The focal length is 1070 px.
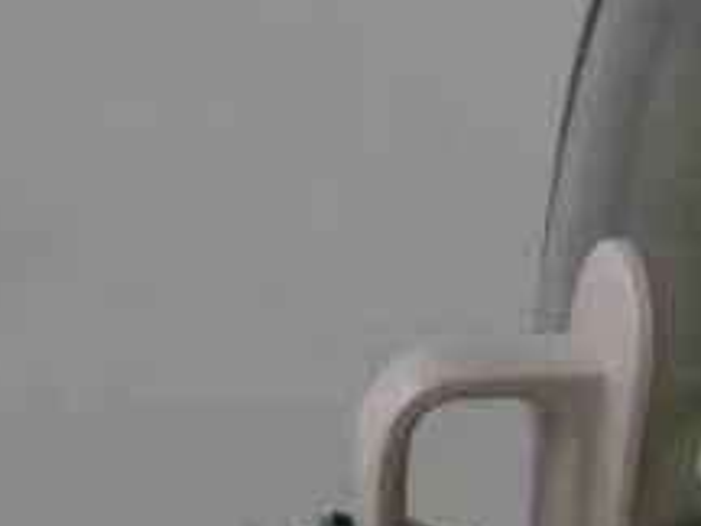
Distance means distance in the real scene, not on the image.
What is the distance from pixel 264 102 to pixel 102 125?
0.231 feet

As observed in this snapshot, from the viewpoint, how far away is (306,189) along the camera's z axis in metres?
0.46

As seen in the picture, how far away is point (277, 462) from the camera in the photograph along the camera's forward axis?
471mm

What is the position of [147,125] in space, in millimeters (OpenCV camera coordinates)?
(-87, -59, 458)

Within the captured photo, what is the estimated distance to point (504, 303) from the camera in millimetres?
469

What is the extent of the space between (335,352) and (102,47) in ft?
0.54

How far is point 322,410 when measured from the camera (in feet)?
1.54

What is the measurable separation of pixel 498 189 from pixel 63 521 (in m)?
0.24

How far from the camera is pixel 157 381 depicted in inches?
18.36

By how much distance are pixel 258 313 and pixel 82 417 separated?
90 mm

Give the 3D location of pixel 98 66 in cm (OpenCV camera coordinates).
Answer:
(-10.8, -8.3, 45.5)

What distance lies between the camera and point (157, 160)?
459 mm

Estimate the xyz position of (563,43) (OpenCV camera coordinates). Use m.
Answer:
(0.090, -0.092, 0.458)

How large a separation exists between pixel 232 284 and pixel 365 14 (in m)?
0.13

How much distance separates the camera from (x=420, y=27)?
0.46 meters

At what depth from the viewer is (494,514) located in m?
0.48

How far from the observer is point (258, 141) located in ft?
1.51
